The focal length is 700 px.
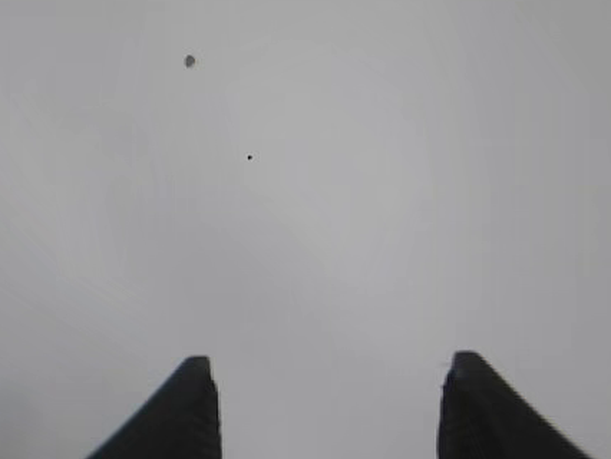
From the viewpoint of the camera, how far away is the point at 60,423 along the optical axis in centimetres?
34.8

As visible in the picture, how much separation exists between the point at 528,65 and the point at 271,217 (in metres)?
0.174

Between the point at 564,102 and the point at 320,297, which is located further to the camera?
the point at 564,102

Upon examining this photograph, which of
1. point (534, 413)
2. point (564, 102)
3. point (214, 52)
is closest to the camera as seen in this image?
point (534, 413)

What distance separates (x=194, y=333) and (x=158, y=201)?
0.228 ft

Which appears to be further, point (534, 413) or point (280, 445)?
point (280, 445)

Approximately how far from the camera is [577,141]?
40.5 cm

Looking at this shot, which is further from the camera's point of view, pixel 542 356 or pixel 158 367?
pixel 542 356

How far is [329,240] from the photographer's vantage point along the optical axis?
1.235ft

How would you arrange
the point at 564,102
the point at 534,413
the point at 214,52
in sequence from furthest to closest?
the point at 564,102, the point at 214,52, the point at 534,413

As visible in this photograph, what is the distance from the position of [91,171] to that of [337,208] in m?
0.127

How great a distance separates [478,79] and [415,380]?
0.172m

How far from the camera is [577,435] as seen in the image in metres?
0.394

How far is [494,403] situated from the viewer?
0.096 metres

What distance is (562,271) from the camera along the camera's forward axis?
0.398m

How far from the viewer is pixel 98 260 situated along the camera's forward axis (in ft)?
1.166

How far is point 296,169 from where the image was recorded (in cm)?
37.6

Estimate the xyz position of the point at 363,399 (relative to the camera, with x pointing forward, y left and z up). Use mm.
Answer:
(374, -31, -90)

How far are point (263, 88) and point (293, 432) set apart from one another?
18.1 centimetres

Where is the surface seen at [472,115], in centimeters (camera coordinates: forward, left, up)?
(39.5, -9.5, 6.5)

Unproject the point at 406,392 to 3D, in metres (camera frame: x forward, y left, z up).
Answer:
(0.379, -0.055, -0.088)

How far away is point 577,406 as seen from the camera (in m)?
0.395

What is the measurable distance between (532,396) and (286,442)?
0.460 feet
